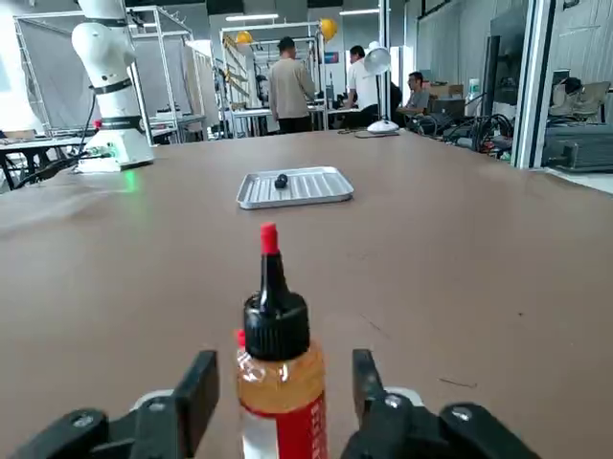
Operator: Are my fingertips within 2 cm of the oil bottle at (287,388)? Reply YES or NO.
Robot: NO
